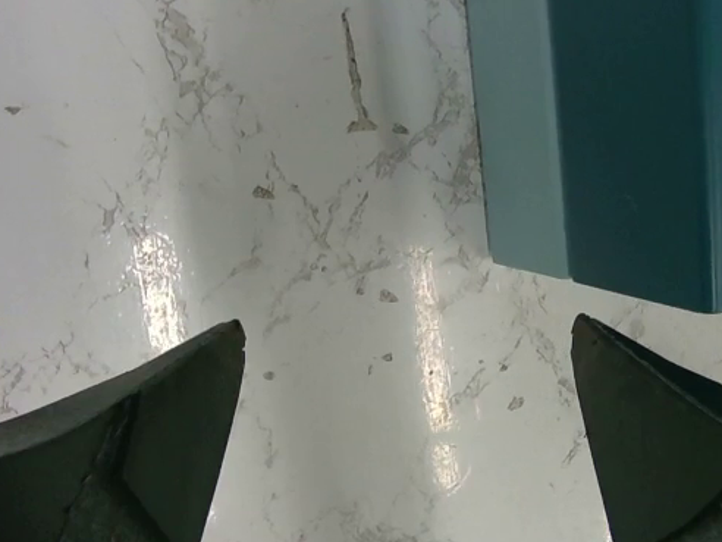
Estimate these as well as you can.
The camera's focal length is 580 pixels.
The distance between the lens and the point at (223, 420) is 136 mm.
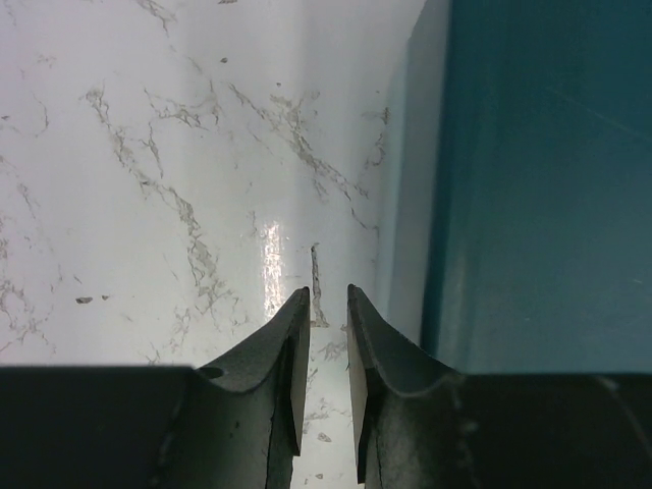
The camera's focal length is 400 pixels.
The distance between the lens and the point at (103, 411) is 32 mm.
